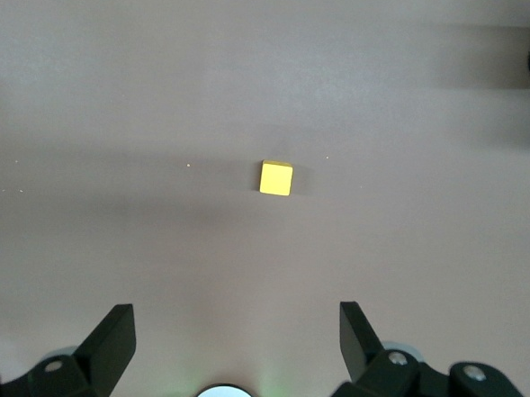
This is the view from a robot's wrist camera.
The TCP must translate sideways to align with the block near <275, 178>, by 4 cm to the right.
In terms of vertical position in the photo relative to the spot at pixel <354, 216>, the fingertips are further down.
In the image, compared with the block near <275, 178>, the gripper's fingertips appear lower.
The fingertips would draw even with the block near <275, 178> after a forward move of 41 cm.
